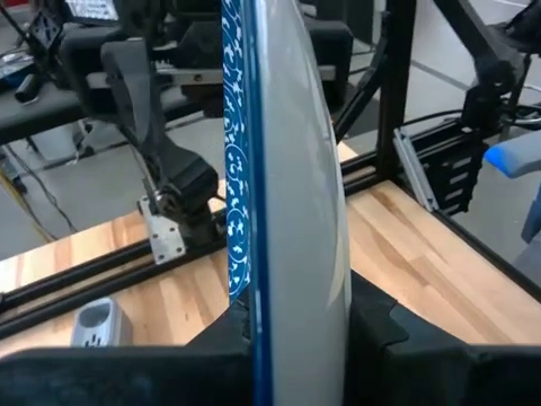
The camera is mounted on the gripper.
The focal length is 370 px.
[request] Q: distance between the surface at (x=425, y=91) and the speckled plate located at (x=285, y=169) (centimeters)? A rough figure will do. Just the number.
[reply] 288
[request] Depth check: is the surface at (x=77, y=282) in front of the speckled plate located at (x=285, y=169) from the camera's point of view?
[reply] nope
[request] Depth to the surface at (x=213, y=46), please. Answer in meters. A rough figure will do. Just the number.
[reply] 0.25
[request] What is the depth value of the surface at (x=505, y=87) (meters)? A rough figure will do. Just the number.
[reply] 0.65
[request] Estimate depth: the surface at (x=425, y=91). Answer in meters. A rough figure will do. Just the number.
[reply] 2.61
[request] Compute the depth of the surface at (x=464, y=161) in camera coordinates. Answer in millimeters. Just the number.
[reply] 717
